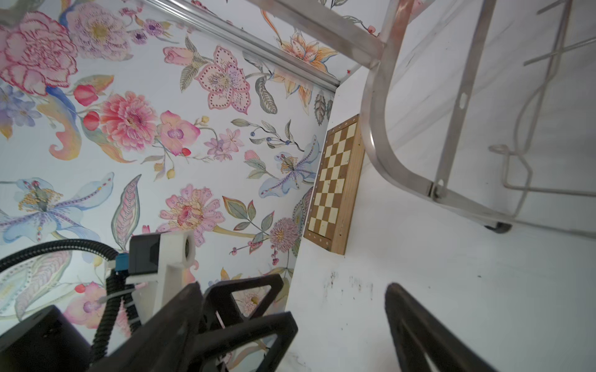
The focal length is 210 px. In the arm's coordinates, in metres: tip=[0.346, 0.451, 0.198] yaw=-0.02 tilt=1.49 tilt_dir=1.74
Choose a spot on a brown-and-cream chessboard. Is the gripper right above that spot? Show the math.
Brown-and-cream chessboard: at (338, 176)
Spot straight below the gripper: (545, 350)
Gap right in the picture: about -0.097 m
Gap up in the picture: about 0.266 m
Picture right, in the arm's axes = (cos(yaw), sin(yaw)) = (cos(-0.02), sin(-0.02)) = (1.000, -0.020)
Picture up, in the arm's axes = (-sin(yaw), cos(yaw)) = (0.020, 1.000)
Move = gap right * picture right + gap up * picture up = -0.097 * (1.000, -0.020) + 0.266 * (0.020, 1.000) = (-0.092, 0.268) m
New position = tip + move = (0.346, 0.451) + (-0.092, 0.268) = (0.254, 0.719) m
Length of the move = sqrt((-0.092)^2 + 0.268^2) = 0.283 m
Lined up (within 0.02 m)? 0.283 >= 0.02, so no
